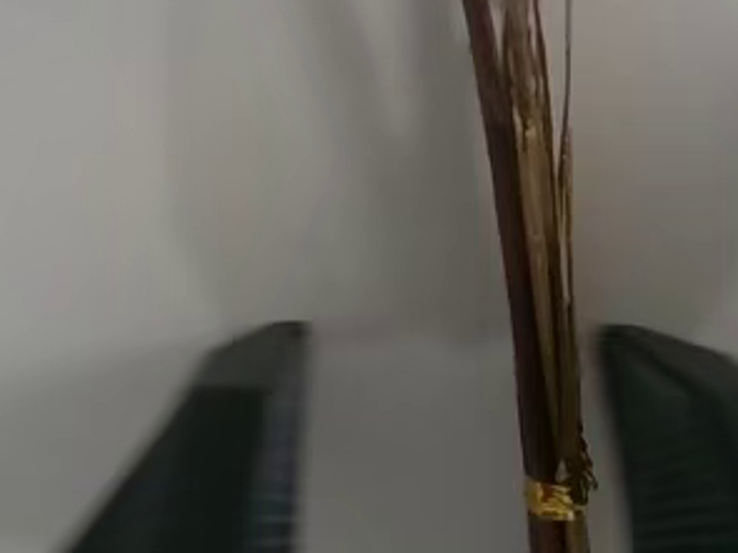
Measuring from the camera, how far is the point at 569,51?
95 mm

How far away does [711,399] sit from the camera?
0.081m

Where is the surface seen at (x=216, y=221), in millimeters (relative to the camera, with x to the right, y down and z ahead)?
(-15, -6, 101)

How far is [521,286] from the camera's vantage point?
102 mm

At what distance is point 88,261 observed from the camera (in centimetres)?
10.2

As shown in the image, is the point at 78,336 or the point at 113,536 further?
the point at 78,336

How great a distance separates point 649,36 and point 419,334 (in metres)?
0.037

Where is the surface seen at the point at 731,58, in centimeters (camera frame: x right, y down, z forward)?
(3.6, -2.1, 9.6)

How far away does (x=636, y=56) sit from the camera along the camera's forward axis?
0.095m

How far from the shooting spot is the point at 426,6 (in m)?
0.095

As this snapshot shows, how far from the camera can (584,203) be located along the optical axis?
9.7 cm

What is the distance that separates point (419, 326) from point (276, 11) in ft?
0.112

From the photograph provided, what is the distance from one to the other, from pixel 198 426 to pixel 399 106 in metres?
0.037

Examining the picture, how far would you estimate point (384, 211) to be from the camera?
9.9 centimetres

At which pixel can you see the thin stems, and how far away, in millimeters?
[524,304], 102 millimeters

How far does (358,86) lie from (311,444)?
0.037 m
